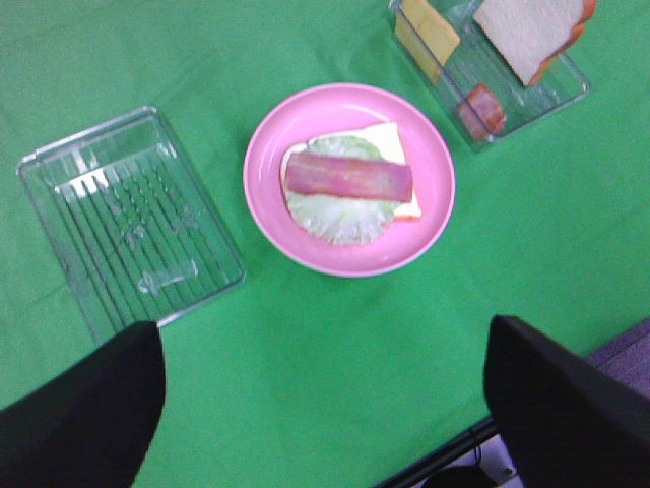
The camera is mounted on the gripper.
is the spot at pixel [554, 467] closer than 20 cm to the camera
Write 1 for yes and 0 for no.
1
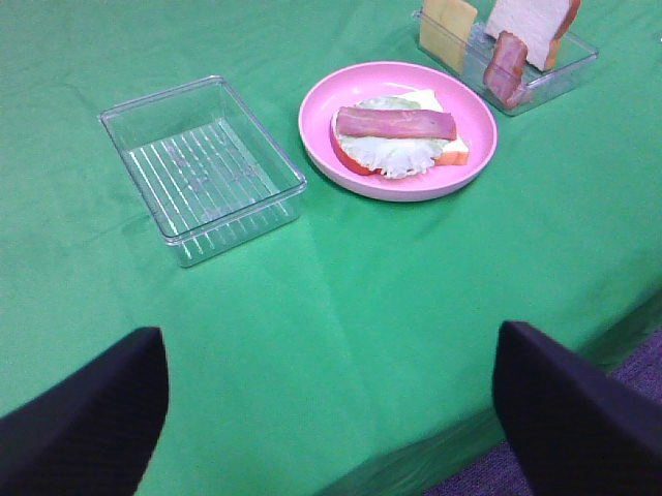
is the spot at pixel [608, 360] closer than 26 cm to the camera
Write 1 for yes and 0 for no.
0
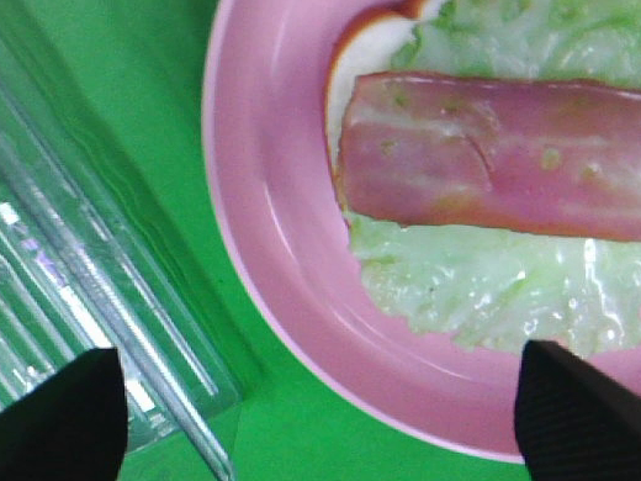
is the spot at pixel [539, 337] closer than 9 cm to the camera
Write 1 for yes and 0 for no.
0
